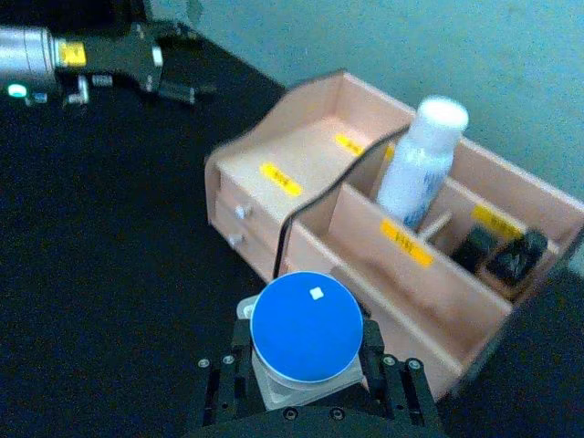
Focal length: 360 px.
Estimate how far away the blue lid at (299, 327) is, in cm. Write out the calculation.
Real size ≈ 4.6 cm
Opposite edges: (251, 327), (361, 327)
Size in pixels = 361 - 251 = 110 px
Distance from the camera = focal length × real size / size in pixels = 360 × 4.6 / 110 = 15.1 cm
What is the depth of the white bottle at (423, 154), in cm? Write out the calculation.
Real size ≈ 9.9 cm
Opposite edges: (393, 217), (451, 100)
Size in pixels = √((451 - 393)² + (217 - 100)²) = 131 px
Distance from the camera = focal length × real size / size in pixels = 360 × 9.9 / 131 = 27.2 cm
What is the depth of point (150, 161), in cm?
46.6
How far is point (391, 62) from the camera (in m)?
0.486
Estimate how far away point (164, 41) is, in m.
0.394
